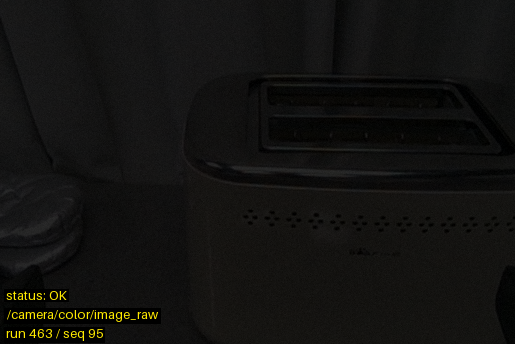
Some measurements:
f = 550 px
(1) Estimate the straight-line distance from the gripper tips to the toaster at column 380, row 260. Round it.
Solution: 0.26 meters.
